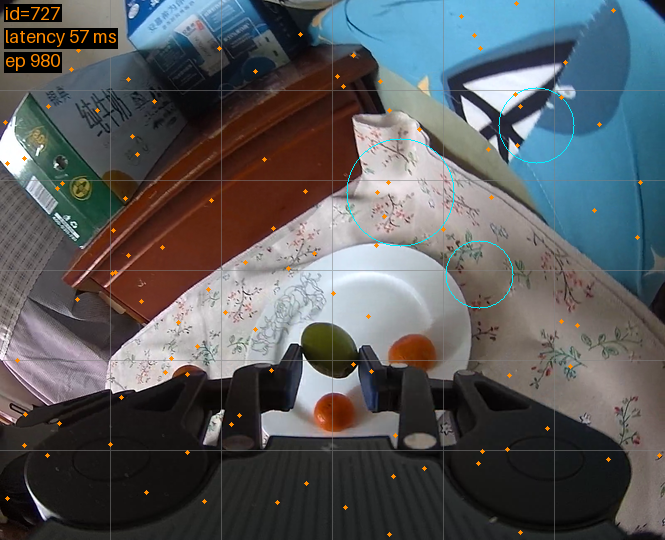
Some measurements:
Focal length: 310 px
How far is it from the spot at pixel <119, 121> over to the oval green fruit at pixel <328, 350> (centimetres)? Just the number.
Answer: 41.4
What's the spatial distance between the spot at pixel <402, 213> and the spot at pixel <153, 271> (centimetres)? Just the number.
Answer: 33.4
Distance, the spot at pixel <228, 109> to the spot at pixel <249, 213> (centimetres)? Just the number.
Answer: 14.1
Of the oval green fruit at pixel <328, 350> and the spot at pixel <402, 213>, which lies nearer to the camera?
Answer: oval green fruit at pixel <328, 350>
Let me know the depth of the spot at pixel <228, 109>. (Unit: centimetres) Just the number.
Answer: 33.6
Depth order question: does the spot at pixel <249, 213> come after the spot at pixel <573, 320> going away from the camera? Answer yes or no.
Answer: yes
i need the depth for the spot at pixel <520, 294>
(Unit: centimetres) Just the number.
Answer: 20.5
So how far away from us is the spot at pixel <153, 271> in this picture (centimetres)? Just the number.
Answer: 38.3
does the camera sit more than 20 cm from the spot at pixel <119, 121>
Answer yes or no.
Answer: yes
